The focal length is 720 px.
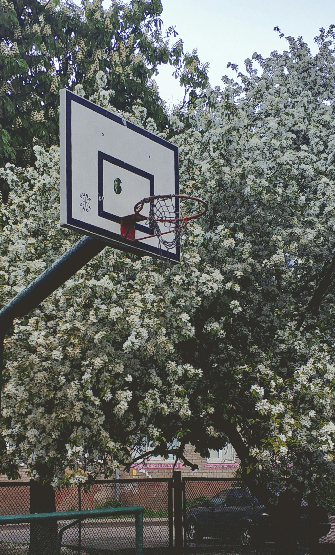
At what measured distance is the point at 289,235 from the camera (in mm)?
10156

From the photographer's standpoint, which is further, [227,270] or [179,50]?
[179,50]

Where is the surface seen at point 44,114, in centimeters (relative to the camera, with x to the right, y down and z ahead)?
(-264, -349, 1590)

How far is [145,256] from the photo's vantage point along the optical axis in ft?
30.9

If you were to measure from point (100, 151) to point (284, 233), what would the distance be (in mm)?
3902

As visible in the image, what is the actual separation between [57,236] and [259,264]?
2.87m

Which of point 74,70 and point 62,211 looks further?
point 74,70

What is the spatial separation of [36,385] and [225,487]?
3485mm

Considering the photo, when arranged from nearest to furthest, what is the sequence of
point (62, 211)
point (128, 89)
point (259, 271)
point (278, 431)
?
point (62, 211) < point (278, 431) < point (259, 271) < point (128, 89)

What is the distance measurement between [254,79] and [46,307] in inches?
240

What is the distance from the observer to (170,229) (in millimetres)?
7579

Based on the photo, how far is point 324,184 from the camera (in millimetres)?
10193

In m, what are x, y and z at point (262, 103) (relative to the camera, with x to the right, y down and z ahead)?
(1.56, -2.86, 12.33)

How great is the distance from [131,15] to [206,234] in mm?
10008

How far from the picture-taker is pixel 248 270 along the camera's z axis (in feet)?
32.4

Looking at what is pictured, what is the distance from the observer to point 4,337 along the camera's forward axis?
820 centimetres

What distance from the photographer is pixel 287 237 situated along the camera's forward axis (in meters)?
10.2

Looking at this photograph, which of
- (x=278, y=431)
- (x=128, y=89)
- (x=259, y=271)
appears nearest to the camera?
(x=278, y=431)

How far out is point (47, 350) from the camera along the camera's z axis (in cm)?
867

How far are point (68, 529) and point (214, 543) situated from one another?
3006 millimetres

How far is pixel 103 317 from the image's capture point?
8.79 m

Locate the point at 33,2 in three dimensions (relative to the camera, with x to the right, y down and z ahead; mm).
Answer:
(-3022, -6155, 16865)

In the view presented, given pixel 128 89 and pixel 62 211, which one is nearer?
pixel 62 211
